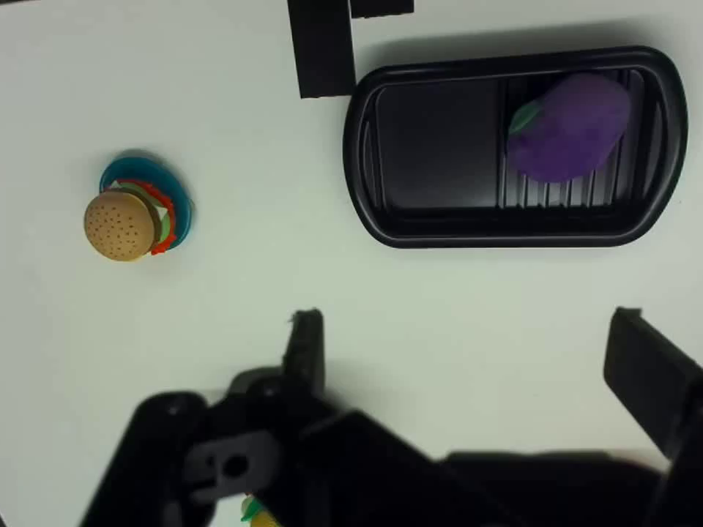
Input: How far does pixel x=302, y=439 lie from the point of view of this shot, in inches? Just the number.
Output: 3.7
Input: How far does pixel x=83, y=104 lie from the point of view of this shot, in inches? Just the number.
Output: 20.3
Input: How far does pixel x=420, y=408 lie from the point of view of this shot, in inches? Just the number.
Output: 23.5
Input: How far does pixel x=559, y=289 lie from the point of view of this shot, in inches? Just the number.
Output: 19.8
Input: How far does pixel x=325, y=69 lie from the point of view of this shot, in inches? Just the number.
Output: 18.0
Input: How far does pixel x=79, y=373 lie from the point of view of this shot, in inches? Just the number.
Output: 26.9
